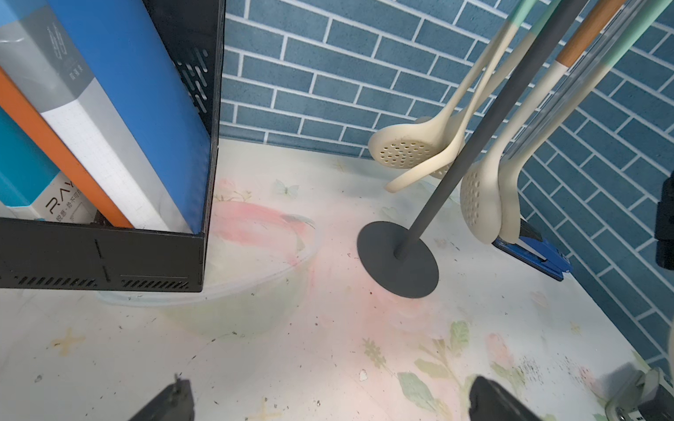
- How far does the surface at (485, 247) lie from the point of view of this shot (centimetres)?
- 57.3 centimetres
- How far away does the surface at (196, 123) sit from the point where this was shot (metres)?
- 0.422 metres
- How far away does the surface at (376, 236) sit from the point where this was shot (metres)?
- 0.479 metres
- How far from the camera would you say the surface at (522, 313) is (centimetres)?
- 48.5 centimetres
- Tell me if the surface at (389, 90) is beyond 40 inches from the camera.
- No
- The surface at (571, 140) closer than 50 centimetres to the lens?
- No
